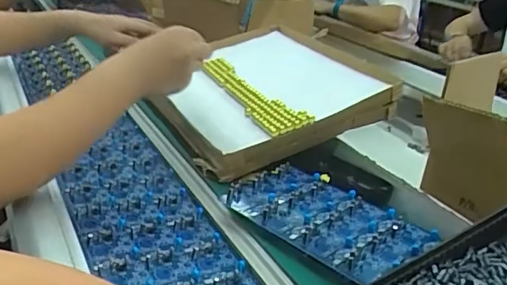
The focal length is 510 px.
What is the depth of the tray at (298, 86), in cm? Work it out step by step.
Edges: (200, 165), (402, 83)
Real span: about 33.7 cm
Apparent span = sqrt((402 - 200)^2 + (165 - 83)^2) = 218 px
Depth = focal length * real span / apparent span = 510 * 33.7 / 218 = 78.8 cm
